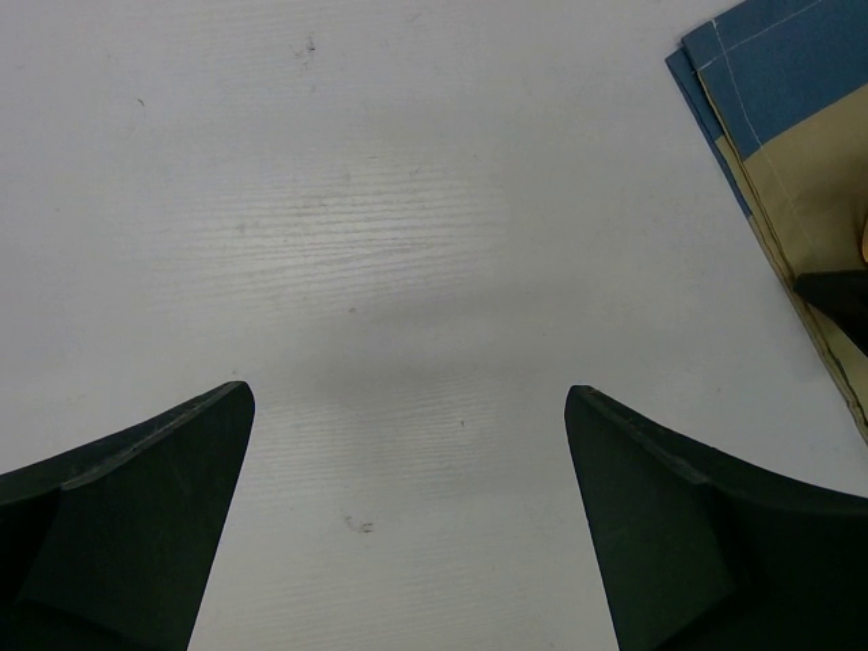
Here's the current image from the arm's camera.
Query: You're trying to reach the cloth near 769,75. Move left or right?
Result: Hmm, right.
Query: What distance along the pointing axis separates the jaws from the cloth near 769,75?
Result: Around 23.1 centimeters forward.
